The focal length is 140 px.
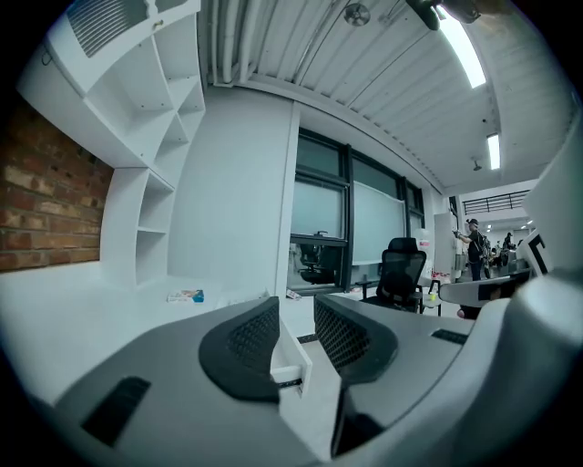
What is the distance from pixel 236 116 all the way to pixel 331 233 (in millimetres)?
1651

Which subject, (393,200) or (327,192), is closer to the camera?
(327,192)

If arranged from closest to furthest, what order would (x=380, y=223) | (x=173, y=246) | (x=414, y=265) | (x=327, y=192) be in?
1. (x=173, y=246)
2. (x=414, y=265)
3. (x=327, y=192)
4. (x=380, y=223)

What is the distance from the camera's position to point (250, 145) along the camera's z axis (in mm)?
1069

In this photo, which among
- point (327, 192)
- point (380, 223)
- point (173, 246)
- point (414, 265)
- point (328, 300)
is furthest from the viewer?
point (380, 223)

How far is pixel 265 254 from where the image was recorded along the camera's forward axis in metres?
1.08

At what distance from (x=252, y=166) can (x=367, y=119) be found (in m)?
1.81

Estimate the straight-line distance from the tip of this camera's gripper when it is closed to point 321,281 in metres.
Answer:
1.72

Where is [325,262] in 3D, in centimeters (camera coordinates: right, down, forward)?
(42.5, 37.9, 171.5)

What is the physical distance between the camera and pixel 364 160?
1.96 metres

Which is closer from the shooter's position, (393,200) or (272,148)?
(272,148)

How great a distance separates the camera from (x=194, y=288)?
0.51m

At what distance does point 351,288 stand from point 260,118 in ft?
7.30

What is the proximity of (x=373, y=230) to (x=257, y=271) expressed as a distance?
69.76 inches

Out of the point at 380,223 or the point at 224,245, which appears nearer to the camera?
the point at 224,245

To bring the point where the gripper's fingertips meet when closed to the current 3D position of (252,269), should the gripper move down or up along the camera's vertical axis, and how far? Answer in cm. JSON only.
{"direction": "down", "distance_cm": 23.7}

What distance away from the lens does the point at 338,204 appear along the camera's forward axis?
174.5cm

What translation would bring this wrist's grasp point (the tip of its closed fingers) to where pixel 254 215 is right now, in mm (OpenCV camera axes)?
(-309, -189, 955)

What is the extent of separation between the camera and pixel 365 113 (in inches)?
54.93

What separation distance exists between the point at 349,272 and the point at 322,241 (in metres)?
0.55

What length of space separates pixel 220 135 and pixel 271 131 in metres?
0.46

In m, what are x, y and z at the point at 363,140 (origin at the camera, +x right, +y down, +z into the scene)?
(1.023, -1.348, 1.651)

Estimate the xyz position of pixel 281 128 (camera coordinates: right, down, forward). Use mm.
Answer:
(-105, -1043, 1178)

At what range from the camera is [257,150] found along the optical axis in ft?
3.57

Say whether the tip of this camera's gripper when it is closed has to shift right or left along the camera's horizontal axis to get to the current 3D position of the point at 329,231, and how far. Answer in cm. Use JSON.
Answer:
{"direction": "right", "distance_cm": 45.0}

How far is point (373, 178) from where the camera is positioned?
2067 millimetres

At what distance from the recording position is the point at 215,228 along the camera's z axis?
0.96 m
